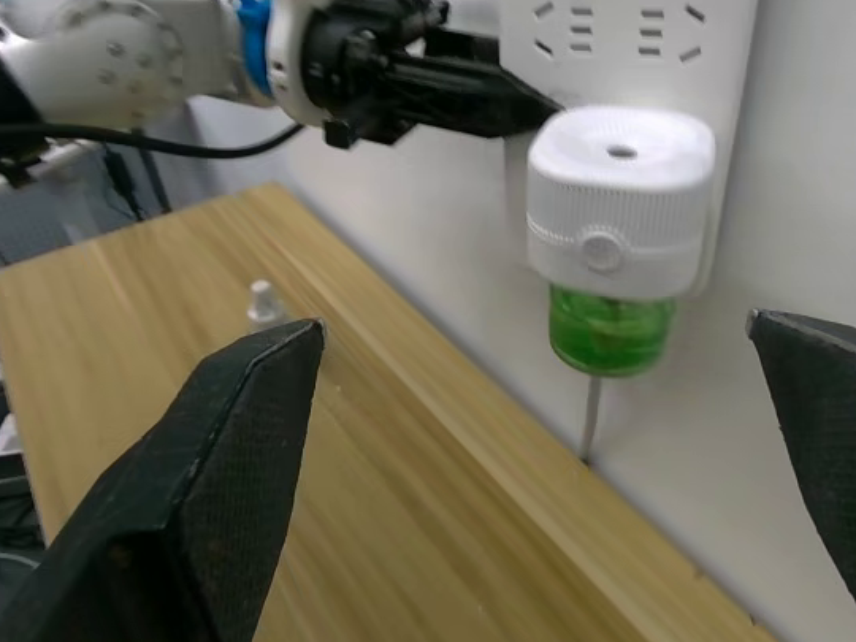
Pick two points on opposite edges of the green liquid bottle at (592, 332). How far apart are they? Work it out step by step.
True size ≈ 4.1 cm
Opposite edges: (551, 327), (666, 341)
Size in pixels = √((666 - 551)² + (341 - 327)²) = 116 px
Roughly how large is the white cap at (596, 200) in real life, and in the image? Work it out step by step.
True size ≈ 5.3 cm
Opposite edges: (528, 196), (708, 209)
Size in pixels = √((708 - 528)² + (209 - 196)²) = 180 px
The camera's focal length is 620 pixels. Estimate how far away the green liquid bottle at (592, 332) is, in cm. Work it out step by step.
Depth = focal length · true size / size in pixels = 620 · 4.1 / 116 = 21.9 cm
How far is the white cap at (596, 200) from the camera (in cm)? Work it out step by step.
Depth = focal length · true size / size in pixels = 620 · 5.3 / 180 = 18.3 cm
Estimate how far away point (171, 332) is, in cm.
50.8
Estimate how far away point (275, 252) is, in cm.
59.2
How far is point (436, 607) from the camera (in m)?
0.34
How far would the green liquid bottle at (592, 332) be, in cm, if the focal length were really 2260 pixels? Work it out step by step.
Depth = focal length · true size / size in pixels = 2260 · 4.1 / 116 = 79.9 cm
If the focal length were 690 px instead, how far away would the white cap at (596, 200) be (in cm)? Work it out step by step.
Depth = focal length · true size / size in pixels = 690 · 5.3 / 180 = 20.3 cm
